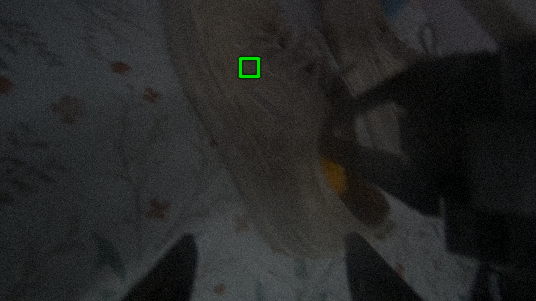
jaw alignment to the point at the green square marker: 0.7 in left, 2.2 in up.
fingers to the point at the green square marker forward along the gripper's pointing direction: 3.2 in.
